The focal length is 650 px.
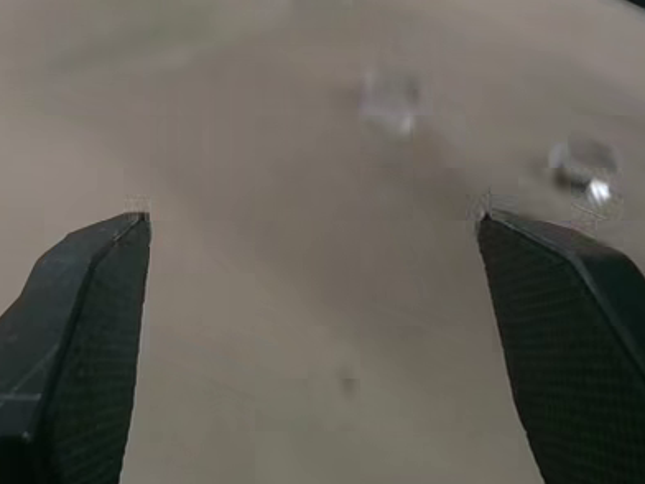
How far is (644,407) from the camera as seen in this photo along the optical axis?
66 mm

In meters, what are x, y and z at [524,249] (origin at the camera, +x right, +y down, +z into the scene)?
(0.027, 0.001, 0.092)

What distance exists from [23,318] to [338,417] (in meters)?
0.14

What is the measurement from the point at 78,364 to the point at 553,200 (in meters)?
0.33

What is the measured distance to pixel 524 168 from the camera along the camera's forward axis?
367 mm

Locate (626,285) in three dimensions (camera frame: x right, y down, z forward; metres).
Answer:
(0.033, 0.005, 0.076)

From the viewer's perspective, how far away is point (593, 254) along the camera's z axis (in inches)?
3.17

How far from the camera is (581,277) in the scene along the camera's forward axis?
0.253 feet

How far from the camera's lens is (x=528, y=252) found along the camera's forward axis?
0.09 m

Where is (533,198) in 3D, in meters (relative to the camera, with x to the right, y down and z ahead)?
(0.108, -0.023, 0.350)

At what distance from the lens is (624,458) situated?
70 mm

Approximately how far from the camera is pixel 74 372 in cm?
6.4

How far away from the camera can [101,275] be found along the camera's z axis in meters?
0.07

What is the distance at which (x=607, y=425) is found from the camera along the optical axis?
0.236 ft
